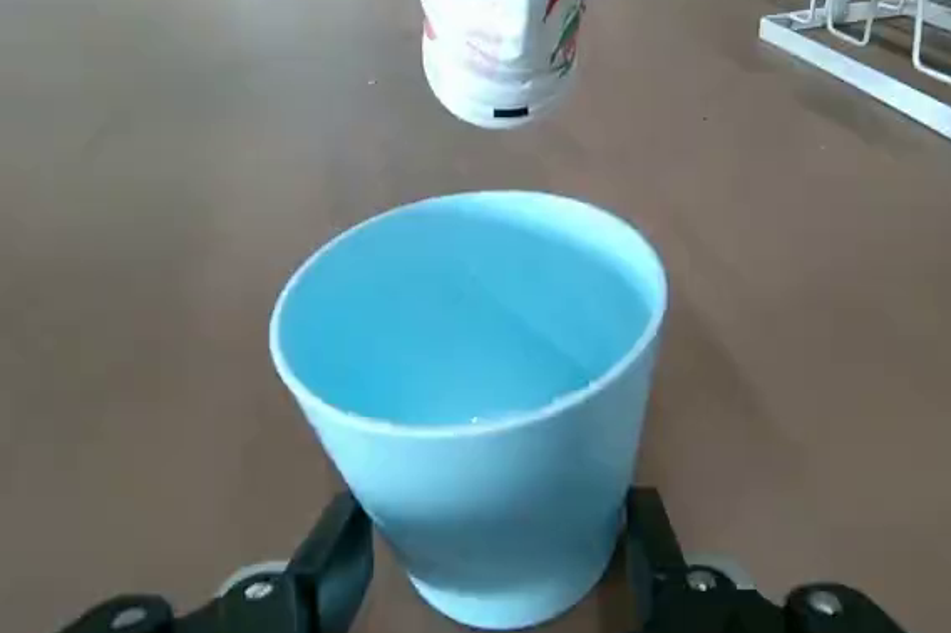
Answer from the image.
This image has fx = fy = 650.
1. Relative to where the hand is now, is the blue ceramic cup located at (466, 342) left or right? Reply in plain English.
Confirmed: left.
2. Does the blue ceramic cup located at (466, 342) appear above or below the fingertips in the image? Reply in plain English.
In the image, the blue ceramic cup located at (466, 342) is above the fingertips.
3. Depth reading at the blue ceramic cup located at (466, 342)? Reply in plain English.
Roughly 6.8 in from the viewpoint.
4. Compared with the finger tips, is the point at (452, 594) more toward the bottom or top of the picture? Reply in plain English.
The point at (452, 594) is nearer the bottom of the picture than the finger tips.
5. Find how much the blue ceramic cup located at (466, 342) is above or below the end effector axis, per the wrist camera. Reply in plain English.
The blue ceramic cup located at (466, 342) is 1.5 in up.
